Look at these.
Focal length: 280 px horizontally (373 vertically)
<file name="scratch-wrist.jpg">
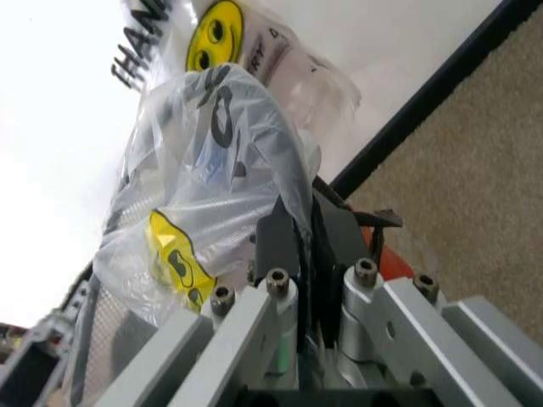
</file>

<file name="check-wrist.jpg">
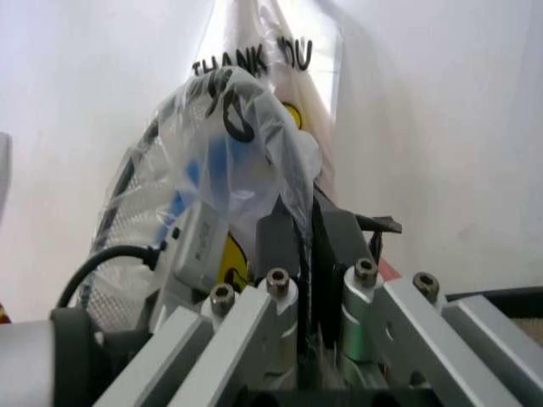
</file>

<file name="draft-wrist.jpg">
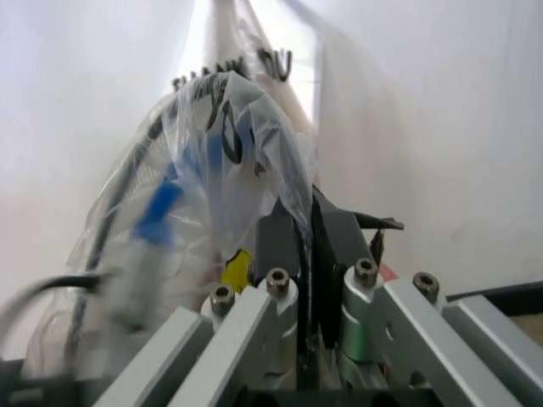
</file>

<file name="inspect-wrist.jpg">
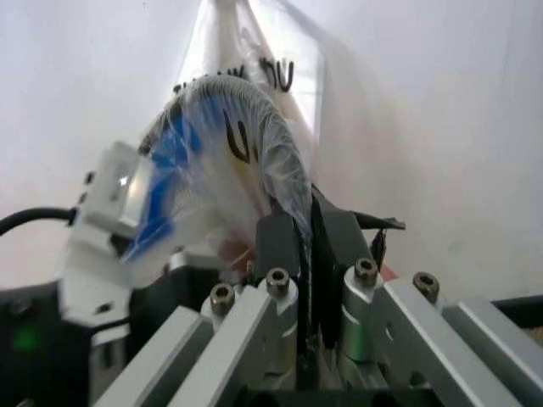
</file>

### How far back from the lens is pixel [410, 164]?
about 452 millimetres

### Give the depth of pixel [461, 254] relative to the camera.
about 492 millimetres

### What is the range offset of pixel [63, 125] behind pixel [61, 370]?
about 372 millimetres

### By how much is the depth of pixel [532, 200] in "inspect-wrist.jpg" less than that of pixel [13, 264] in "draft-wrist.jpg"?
164 millimetres

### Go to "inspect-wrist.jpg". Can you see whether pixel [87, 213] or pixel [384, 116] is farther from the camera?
pixel [384, 116]

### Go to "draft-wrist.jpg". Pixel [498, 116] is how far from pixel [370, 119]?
about 194 millimetres

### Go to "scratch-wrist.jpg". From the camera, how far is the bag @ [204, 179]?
about 159 millimetres

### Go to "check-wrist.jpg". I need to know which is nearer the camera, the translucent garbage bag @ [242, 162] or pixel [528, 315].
the translucent garbage bag @ [242, 162]

